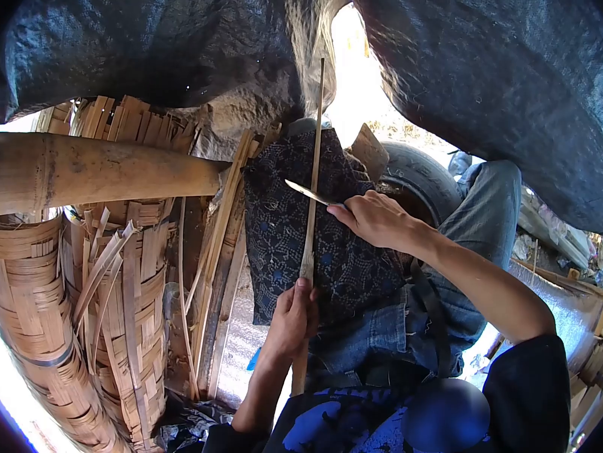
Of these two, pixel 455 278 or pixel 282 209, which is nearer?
pixel 455 278

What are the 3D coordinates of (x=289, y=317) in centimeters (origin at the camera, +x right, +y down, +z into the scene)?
(-1.7, 12.2, 29.2)

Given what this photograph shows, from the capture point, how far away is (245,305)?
542mm

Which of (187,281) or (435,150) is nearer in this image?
(187,281)

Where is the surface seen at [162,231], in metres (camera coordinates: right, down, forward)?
(-0.317, 0.015, 0.459)

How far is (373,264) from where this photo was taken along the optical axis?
0.347m

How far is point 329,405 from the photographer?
0.214 meters

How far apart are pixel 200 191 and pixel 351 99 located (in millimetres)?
809

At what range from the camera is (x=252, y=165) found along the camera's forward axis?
414mm

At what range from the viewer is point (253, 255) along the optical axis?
404 mm

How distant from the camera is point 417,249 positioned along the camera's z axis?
278 millimetres

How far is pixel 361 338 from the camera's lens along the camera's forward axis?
0.289 meters

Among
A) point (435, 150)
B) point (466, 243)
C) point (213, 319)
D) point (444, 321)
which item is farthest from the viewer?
point (435, 150)

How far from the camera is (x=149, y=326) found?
0.443 metres

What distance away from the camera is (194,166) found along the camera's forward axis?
0.371 meters

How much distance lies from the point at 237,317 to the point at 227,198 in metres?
0.298

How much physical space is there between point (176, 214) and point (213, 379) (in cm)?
52.3

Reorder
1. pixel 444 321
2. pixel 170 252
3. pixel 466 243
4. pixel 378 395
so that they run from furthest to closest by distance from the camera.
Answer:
pixel 170 252 → pixel 466 243 → pixel 444 321 → pixel 378 395

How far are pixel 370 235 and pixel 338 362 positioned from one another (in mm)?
194

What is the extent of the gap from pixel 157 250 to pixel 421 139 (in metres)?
1.071

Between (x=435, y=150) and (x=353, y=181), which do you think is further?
(x=435, y=150)

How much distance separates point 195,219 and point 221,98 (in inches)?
13.57

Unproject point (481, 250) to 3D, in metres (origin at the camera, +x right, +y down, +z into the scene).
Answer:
(0.314, 0.046, 0.314)
